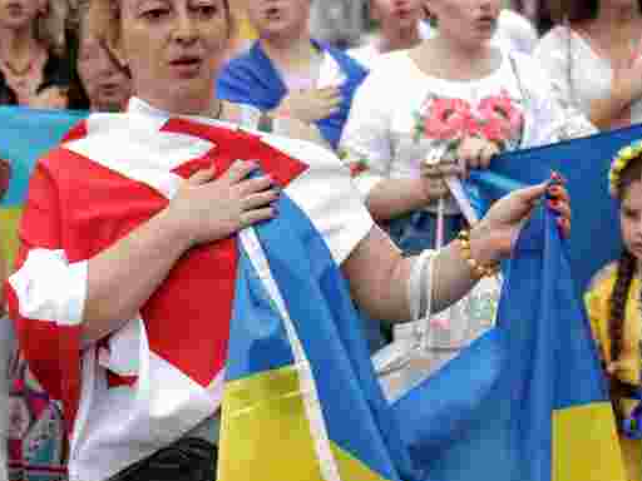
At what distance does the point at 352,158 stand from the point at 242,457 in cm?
174

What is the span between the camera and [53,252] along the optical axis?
2.16 meters

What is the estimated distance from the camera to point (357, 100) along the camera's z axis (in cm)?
375

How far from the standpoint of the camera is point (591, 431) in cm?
266

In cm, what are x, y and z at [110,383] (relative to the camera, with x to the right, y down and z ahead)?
(-38, 26, 219)

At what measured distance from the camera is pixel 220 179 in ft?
7.17

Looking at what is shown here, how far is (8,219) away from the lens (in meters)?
3.91

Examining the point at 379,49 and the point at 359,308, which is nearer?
the point at 359,308

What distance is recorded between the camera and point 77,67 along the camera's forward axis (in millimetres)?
4170

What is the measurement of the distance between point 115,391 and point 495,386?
2.60ft

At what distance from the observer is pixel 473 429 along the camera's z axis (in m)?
2.42

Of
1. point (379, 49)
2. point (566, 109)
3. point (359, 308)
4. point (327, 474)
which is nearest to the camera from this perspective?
point (327, 474)

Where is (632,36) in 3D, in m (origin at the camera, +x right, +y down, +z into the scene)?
(1.06, -0.69, 4.13)

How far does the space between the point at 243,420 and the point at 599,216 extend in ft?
6.08

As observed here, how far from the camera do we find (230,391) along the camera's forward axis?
6.79ft

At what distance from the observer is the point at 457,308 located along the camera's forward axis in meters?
3.09

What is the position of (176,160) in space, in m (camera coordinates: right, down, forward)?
(-0.27, -0.15, 2.23)

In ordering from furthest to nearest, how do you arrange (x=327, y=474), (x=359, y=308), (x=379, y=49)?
(x=379, y=49)
(x=359, y=308)
(x=327, y=474)

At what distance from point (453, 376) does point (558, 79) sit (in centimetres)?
190

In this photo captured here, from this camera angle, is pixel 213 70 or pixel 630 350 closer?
pixel 213 70

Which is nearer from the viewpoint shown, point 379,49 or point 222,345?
point 222,345

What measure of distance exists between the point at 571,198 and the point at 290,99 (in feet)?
3.52

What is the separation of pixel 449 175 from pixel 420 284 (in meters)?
0.87
